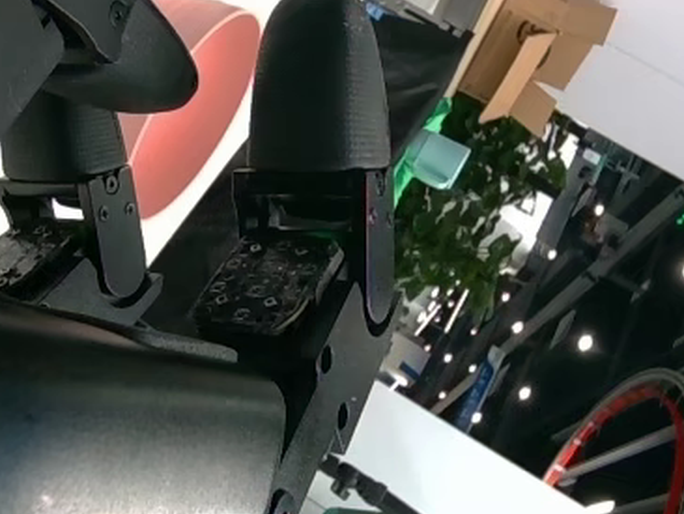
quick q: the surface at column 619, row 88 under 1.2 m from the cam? nope
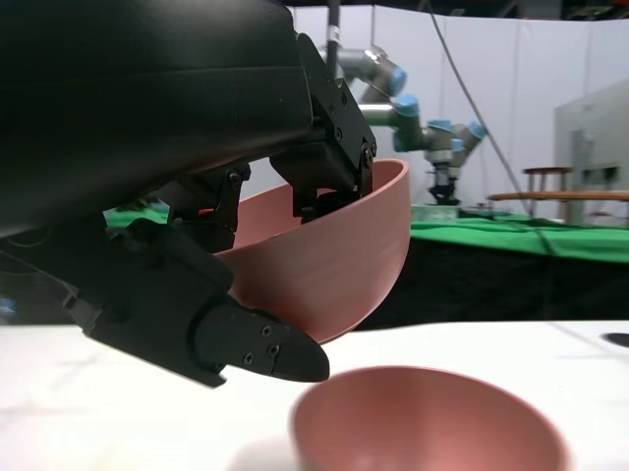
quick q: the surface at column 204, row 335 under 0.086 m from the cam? nope
